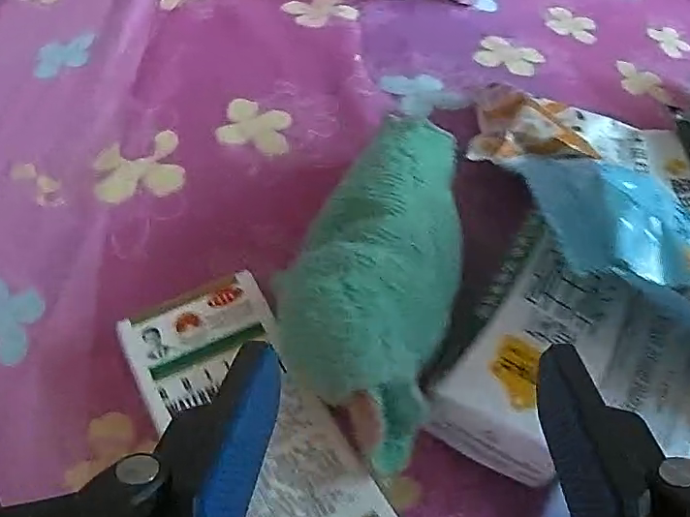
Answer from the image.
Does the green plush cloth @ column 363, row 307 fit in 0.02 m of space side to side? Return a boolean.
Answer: False
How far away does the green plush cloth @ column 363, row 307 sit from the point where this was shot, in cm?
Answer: 16.7 cm, roughly.
